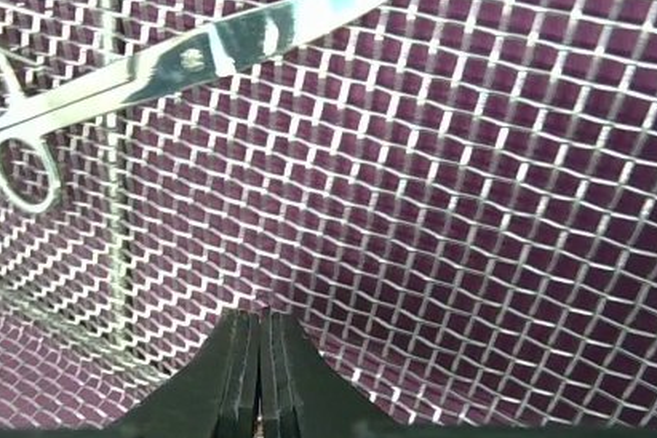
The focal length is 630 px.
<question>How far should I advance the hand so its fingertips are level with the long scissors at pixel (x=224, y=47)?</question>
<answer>Roughly 3.4 centimetres.</answer>
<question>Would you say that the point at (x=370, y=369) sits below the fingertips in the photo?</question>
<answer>Yes.</answer>
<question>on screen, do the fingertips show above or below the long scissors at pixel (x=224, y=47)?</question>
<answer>Below.</answer>
